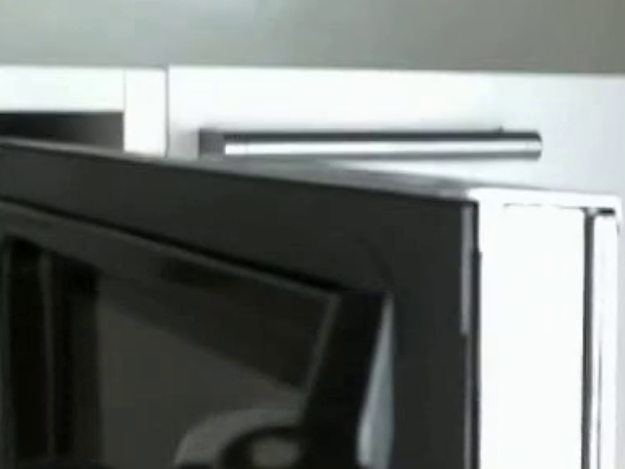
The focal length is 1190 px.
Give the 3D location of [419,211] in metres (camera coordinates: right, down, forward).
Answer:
(0.021, -0.004, 0.231)

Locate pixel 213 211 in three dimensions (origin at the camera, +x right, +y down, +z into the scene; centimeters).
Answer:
(-2.6, -0.6, 32.4)

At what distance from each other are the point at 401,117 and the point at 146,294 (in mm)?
231

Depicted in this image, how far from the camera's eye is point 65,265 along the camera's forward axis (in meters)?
0.511

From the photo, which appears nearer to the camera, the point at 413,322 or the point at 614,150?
the point at 413,322

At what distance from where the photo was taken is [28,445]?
0.547m

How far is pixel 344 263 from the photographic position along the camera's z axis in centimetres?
25.9

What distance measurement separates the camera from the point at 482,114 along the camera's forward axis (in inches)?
24.20

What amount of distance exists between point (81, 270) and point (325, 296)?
24.7cm

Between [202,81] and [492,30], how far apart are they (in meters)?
0.538

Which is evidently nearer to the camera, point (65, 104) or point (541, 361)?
point (541, 361)

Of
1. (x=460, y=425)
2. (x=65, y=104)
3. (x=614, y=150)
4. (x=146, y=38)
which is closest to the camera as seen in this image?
(x=460, y=425)

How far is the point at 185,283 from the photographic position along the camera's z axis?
356mm

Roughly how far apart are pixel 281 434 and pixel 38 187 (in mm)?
374

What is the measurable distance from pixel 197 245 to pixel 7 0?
1.950 ft

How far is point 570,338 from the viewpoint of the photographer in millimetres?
229

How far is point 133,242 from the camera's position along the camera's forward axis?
38.3 cm

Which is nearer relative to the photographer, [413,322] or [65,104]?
[413,322]

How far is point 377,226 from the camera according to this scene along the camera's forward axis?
0.805 feet

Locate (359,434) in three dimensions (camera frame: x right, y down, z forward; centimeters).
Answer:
(0.5, 2.1, 12.6)

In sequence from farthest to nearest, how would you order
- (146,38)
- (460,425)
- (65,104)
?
(146,38)
(65,104)
(460,425)

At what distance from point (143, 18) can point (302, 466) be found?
0.835 meters

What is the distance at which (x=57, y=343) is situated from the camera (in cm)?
52.5
